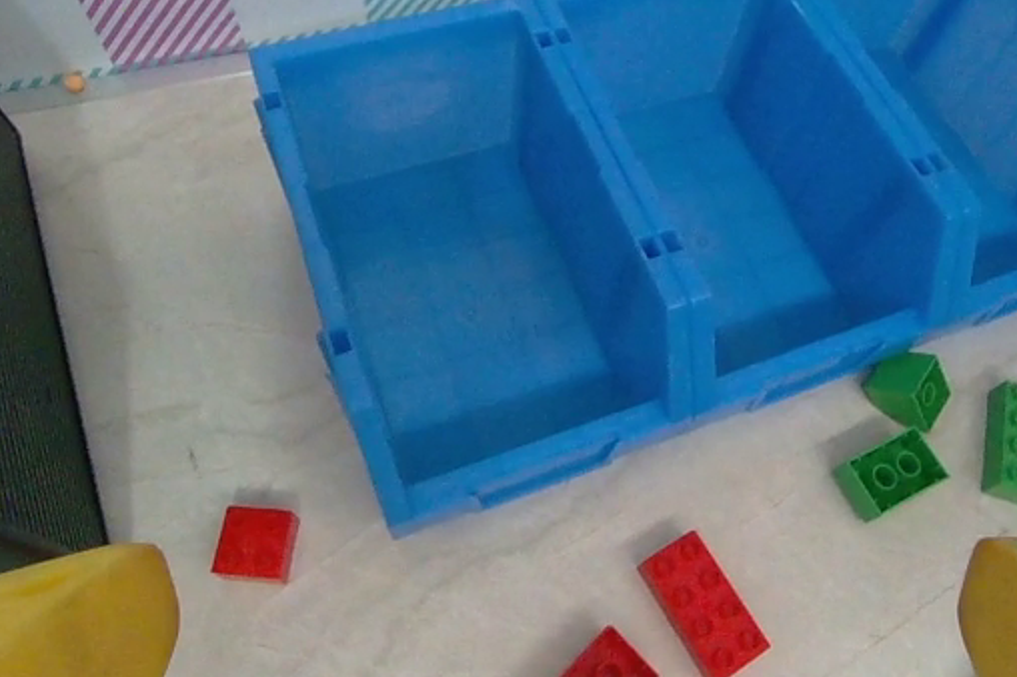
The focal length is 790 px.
Trading the positions of the red lego at pixel (x=705, y=613) and the green brick at pixel (x=905, y=385), which of them, the green brick at pixel (x=905, y=385) or the red lego at pixel (x=705, y=613), moves to the left? -> The green brick.
If a robot asked for the item further right, in the camera's view, chose wrongly, which did it take, the red lego at pixel (x=705, y=613) or the green brick at pixel (x=905, y=385)? -> The red lego.
